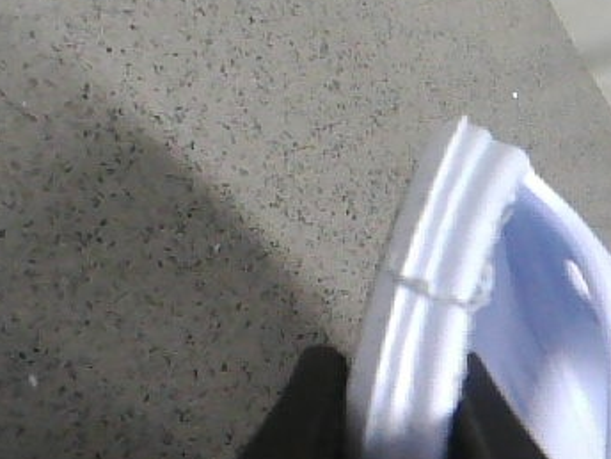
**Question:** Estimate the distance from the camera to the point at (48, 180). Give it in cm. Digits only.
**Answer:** 24.1

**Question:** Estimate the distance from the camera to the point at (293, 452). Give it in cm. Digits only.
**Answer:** 8.8

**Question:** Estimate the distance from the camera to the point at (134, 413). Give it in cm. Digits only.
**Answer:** 25.5

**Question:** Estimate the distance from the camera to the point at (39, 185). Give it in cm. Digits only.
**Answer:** 23.9

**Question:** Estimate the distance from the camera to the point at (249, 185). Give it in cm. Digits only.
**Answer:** 30.4

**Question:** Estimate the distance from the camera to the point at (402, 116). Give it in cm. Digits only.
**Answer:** 39.1

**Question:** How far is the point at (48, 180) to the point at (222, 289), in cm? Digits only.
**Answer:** 7.0

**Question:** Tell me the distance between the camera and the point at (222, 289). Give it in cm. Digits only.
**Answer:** 28.8

